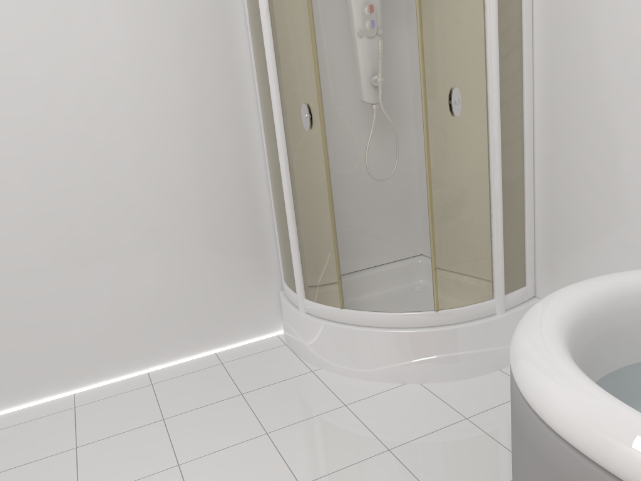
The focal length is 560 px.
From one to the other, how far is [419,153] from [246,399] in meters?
1.57

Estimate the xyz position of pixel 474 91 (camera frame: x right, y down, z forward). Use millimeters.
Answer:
(574, -553, 2066)

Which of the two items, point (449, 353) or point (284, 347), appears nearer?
point (449, 353)

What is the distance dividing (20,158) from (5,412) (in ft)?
3.68

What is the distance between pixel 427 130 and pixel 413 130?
3.20 ft

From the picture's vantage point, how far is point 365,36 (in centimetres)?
258

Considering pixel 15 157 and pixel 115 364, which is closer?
pixel 15 157

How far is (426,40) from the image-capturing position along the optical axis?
1979 mm

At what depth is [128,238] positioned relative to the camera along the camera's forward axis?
2.53 metres

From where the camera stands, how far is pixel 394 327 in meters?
2.31

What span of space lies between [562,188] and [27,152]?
2.17 m

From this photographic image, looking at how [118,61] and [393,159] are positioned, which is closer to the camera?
[118,61]

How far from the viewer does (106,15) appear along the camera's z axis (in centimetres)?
232

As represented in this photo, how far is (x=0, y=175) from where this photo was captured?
227 centimetres

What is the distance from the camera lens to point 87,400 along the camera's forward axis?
97.7 inches

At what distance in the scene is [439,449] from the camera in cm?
189

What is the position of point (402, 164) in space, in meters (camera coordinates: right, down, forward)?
(0.44, -0.41, 3.02)

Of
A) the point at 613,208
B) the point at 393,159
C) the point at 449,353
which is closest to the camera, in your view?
the point at 613,208

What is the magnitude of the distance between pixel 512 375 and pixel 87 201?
6.35 feet

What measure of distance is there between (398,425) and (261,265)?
112 centimetres

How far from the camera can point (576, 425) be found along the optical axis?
3.14 feet

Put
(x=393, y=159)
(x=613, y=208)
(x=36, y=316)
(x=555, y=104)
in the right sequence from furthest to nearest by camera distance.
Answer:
(x=393, y=159), (x=36, y=316), (x=555, y=104), (x=613, y=208)

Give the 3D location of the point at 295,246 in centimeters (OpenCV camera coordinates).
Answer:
(-11, 3, 248)
